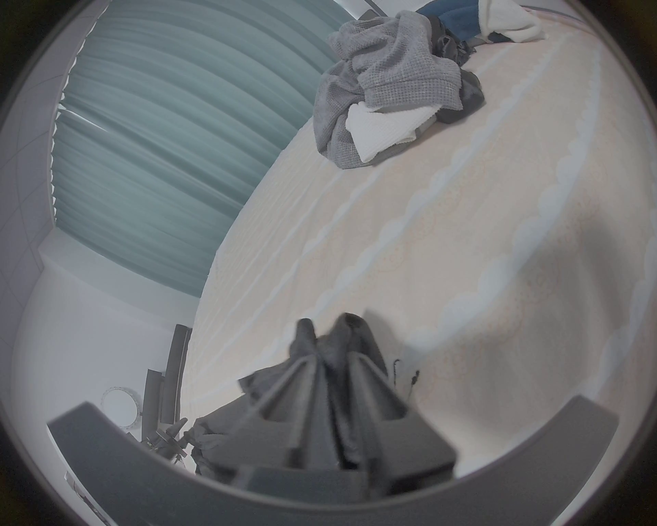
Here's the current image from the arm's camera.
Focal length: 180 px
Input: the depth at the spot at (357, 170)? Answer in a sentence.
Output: From the viewpoint of this photo, the spot at (357, 170) is 7.9 in away.
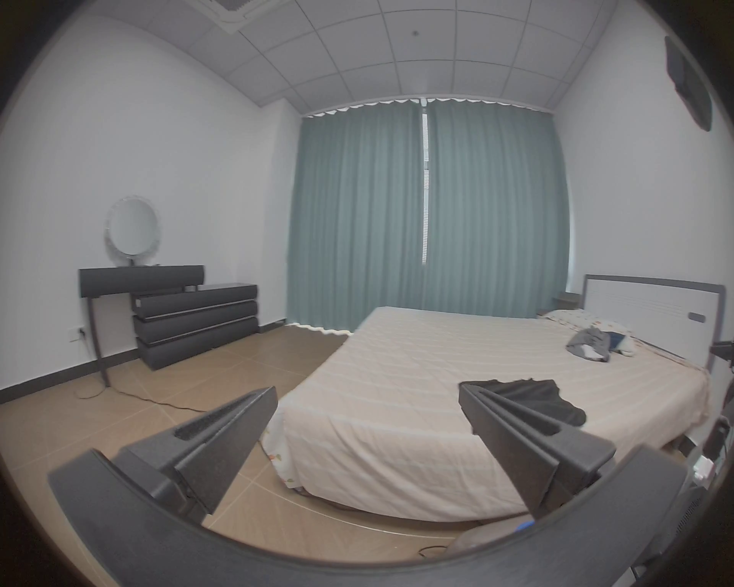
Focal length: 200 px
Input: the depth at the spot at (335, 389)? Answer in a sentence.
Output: From the viewpoint of this photo, the spot at (335, 389) is 19.5 in away.
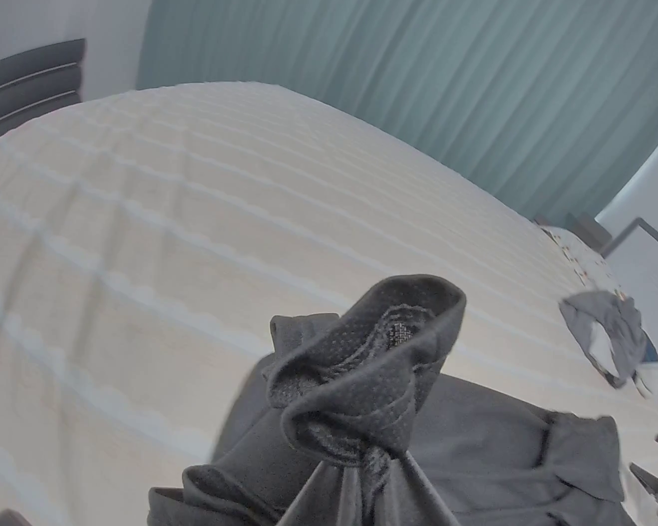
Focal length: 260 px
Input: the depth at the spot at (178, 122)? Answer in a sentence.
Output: From the viewpoint of this photo, the spot at (178, 122) is 16.9 in away.
